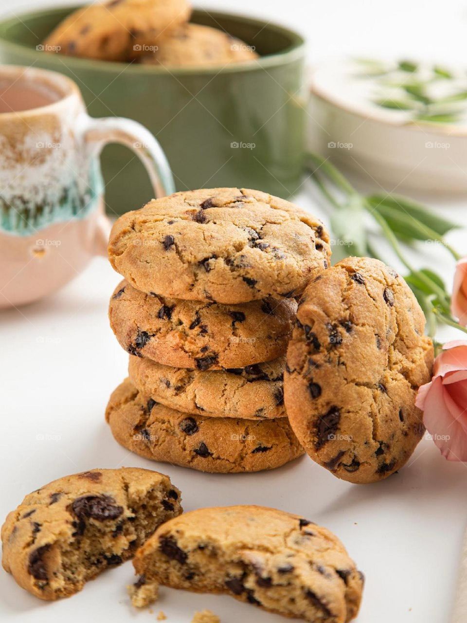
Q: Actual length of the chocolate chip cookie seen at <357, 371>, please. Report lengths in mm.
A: Estimated 70 mm.
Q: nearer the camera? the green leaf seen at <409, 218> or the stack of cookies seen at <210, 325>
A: The stack of cookies, by the look of it.
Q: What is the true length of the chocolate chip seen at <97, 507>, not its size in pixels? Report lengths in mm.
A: Estimated 16 mm.
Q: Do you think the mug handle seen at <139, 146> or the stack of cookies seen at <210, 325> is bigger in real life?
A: my pick is the stack of cookies
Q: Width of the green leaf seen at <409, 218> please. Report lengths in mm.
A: Close to 18 mm.
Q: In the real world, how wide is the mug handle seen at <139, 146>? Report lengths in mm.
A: Around 31 mm across.
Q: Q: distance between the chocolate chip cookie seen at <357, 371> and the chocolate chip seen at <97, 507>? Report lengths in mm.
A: My estimate is 91 mm.
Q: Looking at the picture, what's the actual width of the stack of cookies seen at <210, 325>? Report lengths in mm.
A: 59 mm or so.
